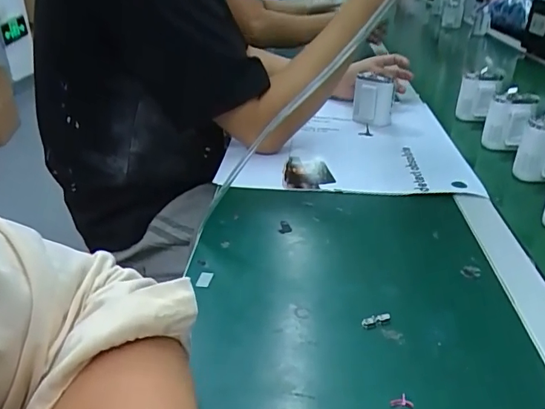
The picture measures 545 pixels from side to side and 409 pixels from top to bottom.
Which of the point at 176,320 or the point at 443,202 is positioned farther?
the point at 443,202

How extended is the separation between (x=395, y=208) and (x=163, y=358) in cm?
37.4

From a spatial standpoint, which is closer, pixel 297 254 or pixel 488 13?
pixel 297 254

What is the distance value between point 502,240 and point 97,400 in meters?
0.408

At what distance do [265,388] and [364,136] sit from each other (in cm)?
53.5

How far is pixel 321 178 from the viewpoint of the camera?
0.635 m

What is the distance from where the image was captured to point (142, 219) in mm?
770

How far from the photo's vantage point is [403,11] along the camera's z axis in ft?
8.427

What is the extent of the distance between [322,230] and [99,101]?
16.74 inches

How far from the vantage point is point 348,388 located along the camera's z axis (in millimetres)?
343

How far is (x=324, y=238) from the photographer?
0.511 meters

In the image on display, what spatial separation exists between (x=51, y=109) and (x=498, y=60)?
143.4cm

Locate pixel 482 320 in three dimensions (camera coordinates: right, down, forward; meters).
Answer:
(0.176, 0.098, 0.402)

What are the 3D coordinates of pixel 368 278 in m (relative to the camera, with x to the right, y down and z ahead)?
(0.090, 0.070, 0.453)

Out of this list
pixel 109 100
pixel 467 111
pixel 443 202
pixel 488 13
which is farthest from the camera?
pixel 488 13

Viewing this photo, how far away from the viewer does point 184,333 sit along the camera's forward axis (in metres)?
0.295

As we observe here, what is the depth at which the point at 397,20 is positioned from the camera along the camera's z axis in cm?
262.5

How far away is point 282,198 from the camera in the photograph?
60.1 cm

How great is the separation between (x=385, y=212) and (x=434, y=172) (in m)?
0.303

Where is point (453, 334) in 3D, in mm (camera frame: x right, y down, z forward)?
(148, 106, 391)

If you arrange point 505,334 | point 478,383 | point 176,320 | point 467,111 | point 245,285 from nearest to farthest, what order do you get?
point 176,320 < point 478,383 < point 505,334 < point 245,285 < point 467,111

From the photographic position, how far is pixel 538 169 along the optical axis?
0.623m
